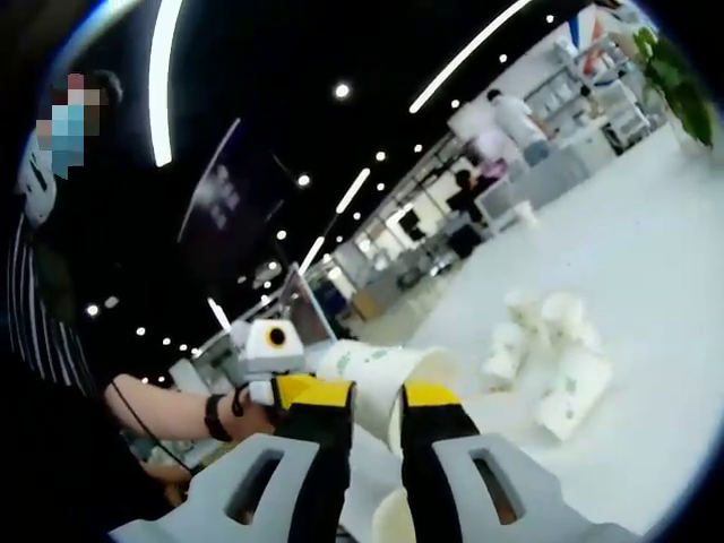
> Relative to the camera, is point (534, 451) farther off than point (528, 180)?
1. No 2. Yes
1. No
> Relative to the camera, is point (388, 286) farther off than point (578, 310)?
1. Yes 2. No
1. Yes
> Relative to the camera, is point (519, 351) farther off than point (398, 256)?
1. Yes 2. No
2. No
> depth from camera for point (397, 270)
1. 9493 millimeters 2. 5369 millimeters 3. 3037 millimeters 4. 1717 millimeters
2. 5369 millimeters
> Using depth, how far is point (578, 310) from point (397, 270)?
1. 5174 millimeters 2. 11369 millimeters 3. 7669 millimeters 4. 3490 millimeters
1. 5174 millimeters
